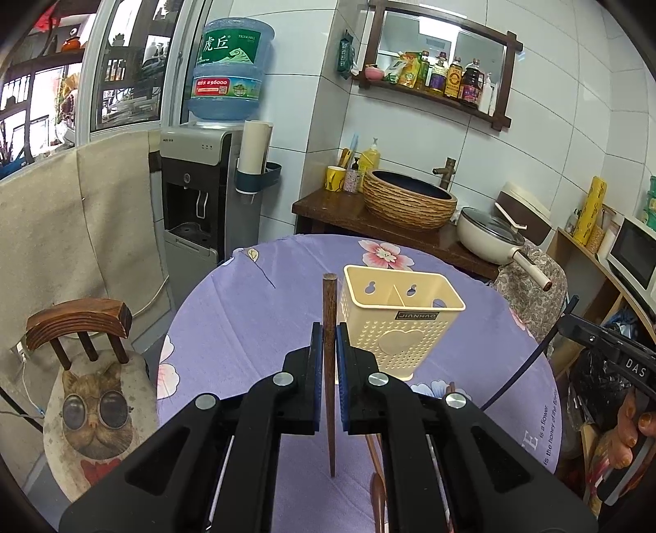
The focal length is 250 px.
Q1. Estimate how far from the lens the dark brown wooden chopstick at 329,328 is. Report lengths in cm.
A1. approx. 12.2 cm

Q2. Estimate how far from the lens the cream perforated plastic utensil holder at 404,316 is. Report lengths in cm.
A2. approx. 25.4 cm

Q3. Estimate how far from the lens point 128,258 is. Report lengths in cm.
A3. approx. 74.4 cm

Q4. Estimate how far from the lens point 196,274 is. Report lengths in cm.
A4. approx. 90.9 cm

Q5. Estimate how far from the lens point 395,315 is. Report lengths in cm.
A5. approx. 25.1 cm

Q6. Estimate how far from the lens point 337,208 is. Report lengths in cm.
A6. approx. 92.0 cm

